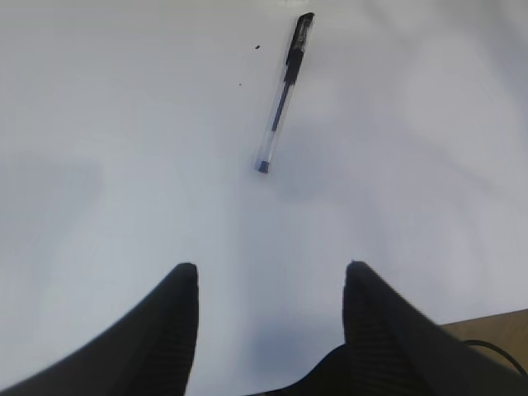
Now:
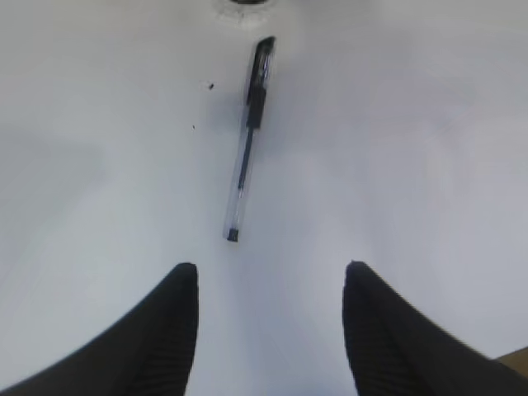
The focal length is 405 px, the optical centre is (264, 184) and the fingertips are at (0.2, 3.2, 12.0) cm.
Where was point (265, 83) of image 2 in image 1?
[303, 48]
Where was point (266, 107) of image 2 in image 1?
[302, 67]
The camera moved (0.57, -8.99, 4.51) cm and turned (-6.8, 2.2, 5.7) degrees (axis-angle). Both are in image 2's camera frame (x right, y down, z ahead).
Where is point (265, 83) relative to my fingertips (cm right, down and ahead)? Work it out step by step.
Same point in image 1: (303, 48)
Lens distortion: small
With the camera's turn undone = (303, 48) rotated by (6.8, -2.2, -5.7) degrees = (272, -10)
Shift in y = -10 - 83 = -93 px
Pixels from centre = -10 - 184 = -194 px
Depth = (focal length * move down - pixels from centre * move ahead) / shift = (405 * (-8.99) - (-194) * 4.51) / (-93) = (-3640.95 - (-874.94)) / (-93) = -2766.01 / (-93) = 29.7 cm
Right of the camera = (x - centre x) * depth / focal length = (265 - 264) * 29.7 / 405 = 0.1 cm
Down from the camera = (y - centre y) * depth / focal length = (83 - 184) * 29.7 / 405 = -7.4 cm
Offset = (right, down, depth) - fingertips = (0.1, -7.4, 29.7) - (0.2, 3.2, 12.0) = (-0.1, -10.6, 17.7) cm
Would the fingertips close on that exact spot? no
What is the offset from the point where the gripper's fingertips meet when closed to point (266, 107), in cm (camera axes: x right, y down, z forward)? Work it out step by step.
Same point in image 1: (302, 67)
Lens distortion: small
With the camera's turn undone = (302, 67) rotated by (6.8, -2.2, -5.7) degrees = (273, 11)
Shift in y = 11 - 107 = -96 px
Pixels from centre = 11 - 184 = -173 px
Depth = (focal length * move down - pixels from centre * move ahead) / shift = (405 * (-8.99) - (-173) * 4.51) / (-96) = (-3640.95 - (-780.23)) / (-96) = -2860.72 / (-96) = 29.8 cm
Right of the camera = (x - centre x) * depth / focal length = (266 - 264) * 29.8 / 405 = 0.1 cm
Down from the camera = (y - centre y) * depth / focal length = (107 - 184) * 29.8 / 405 = -5.7 cm
Offset = (right, down, depth) - fingertips = (0.1, -5.7, 29.8) - (0.2, 3.2, 12.0) = (-0.1, -8.9, 17.8) cm
Would the fingertips close on that exact spot? no
